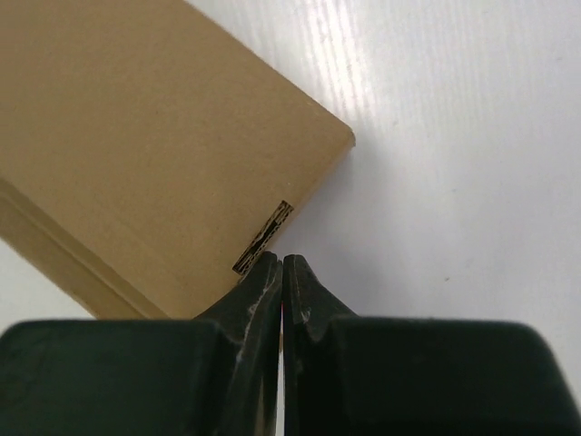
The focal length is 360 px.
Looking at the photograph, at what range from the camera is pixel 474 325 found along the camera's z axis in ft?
0.108

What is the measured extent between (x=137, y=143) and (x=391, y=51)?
118mm

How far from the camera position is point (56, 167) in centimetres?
14.1

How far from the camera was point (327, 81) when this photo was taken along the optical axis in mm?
167

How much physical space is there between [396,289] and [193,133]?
125mm

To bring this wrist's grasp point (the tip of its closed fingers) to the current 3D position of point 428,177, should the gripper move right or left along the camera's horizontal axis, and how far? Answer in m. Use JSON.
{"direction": "right", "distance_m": 0.070}

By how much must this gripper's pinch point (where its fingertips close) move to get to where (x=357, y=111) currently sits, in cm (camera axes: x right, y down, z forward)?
(3.5, -6.8, 1.9)

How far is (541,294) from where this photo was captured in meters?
0.176

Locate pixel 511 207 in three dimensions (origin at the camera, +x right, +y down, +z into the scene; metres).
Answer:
(0.107, -0.004, 0.169)

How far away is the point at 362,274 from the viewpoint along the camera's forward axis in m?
0.185

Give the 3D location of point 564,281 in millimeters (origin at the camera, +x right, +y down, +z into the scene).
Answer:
(136, 32, 173)

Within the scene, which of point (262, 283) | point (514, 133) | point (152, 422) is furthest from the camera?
point (514, 133)

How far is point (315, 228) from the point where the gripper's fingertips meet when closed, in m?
0.039

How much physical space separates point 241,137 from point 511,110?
123mm

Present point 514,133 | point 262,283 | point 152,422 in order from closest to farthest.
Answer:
point 152,422, point 262,283, point 514,133

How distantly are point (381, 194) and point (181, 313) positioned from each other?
107 millimetres

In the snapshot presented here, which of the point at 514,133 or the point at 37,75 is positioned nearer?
the point at 37,75

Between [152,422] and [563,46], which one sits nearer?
[152,422]

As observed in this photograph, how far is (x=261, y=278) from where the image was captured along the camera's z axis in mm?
107

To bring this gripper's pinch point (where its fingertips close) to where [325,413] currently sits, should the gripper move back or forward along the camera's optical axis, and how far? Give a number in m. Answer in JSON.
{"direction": "back", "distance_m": 0.113}

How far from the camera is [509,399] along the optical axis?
29mm

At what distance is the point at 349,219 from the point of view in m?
0.179

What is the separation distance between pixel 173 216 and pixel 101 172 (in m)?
0.034

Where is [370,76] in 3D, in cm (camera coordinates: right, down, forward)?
(3.8, -6.4, 16.4)

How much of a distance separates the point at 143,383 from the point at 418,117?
16.6cm

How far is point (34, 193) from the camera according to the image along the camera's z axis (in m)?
0.141
